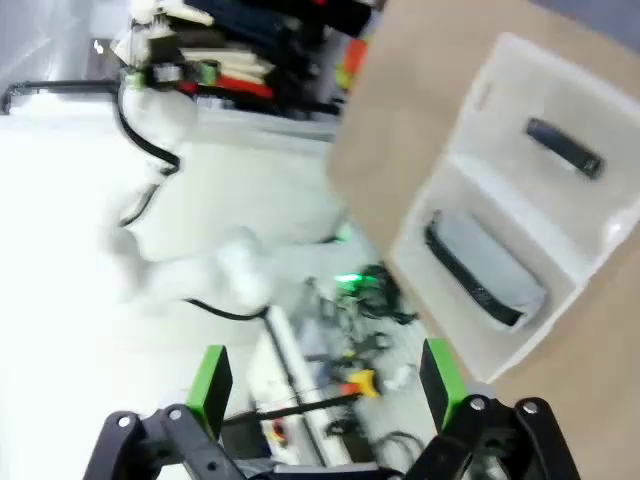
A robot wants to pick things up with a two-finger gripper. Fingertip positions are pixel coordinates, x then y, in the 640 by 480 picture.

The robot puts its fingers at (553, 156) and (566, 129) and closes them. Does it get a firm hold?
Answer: Yes

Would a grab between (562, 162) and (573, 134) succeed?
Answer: Yes

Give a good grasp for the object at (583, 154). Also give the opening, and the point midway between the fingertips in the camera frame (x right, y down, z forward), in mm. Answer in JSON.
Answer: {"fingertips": [[559, 163], [575, 132]], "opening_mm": 51, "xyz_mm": [333, -133, 400]}

